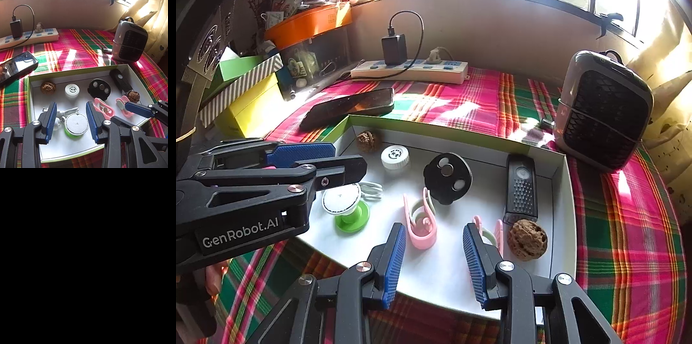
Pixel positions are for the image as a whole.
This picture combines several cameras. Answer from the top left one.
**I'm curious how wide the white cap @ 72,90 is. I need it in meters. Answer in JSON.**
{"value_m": 0.028}

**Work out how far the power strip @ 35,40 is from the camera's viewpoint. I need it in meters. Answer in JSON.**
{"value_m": 0.307}

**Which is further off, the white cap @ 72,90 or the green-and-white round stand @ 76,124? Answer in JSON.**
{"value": "white cap"}

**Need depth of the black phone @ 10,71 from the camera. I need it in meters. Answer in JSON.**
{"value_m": 0.206}

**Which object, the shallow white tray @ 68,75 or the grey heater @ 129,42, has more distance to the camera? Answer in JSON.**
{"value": "grey heater"}

